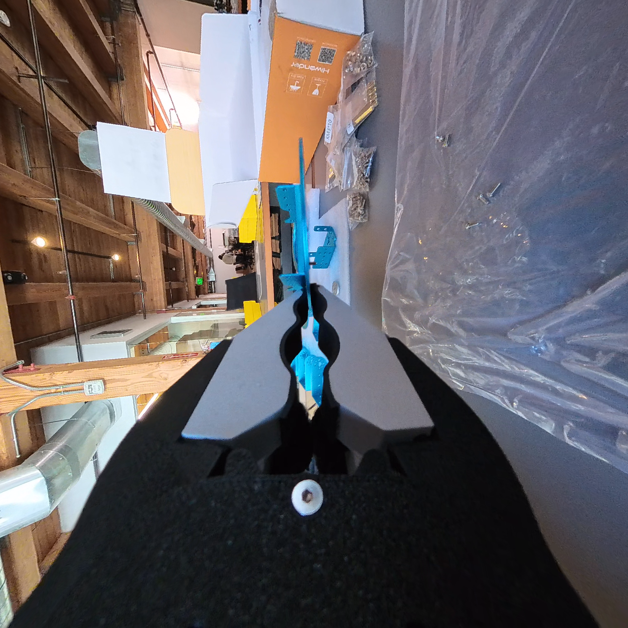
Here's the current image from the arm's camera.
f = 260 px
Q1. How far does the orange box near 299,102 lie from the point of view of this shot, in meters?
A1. approximately 0.324 meters

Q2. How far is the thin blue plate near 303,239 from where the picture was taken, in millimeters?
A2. approximately 129 millimeters

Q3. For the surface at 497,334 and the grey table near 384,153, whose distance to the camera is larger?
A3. the grey table near 384,153

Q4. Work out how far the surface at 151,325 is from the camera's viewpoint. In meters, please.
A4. approximately 4.903 meters

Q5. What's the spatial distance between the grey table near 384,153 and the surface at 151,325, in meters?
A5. approximately 5.601 meters

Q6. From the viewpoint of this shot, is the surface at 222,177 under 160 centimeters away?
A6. yes

